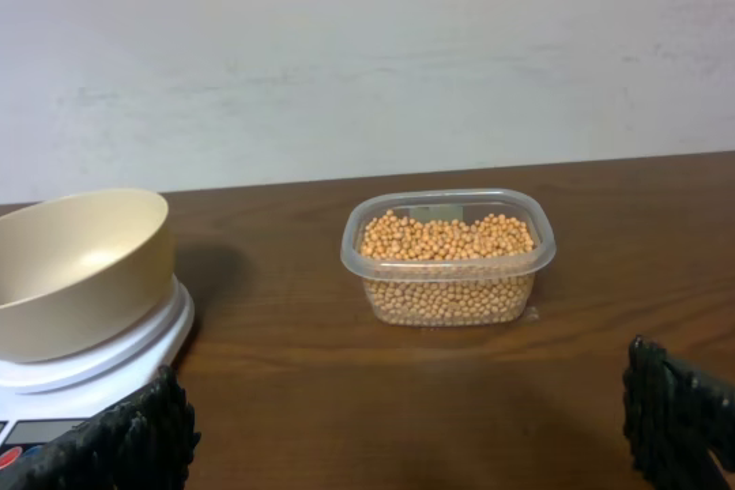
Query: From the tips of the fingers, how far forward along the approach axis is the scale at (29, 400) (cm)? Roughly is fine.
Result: 15
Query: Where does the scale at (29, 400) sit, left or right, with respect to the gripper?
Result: left
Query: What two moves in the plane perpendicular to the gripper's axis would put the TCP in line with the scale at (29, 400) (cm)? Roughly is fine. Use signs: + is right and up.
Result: [-25, -15]
